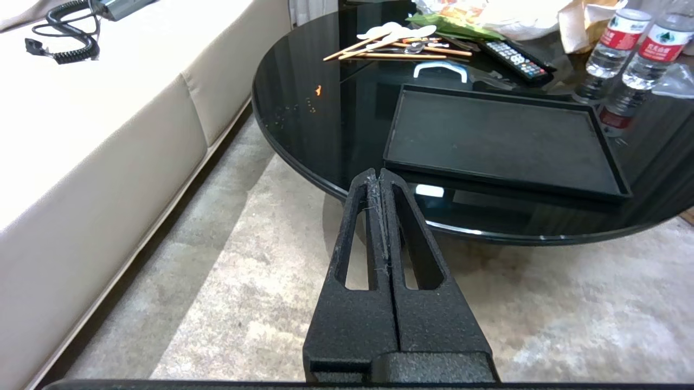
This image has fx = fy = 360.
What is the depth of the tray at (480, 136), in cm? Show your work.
True span ≈ 36.3 cm
Edge pixels: (392, 124), (612, 155)
Span in the image = √((612 - 392)² + (155 - 124)²) = 222 px
Distance from the camera = focal length × true span / span in the image = 360 × 36.3 / 222 = 58.9 cm
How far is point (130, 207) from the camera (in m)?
0.823
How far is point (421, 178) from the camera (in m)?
0.565
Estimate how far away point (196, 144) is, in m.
1.049
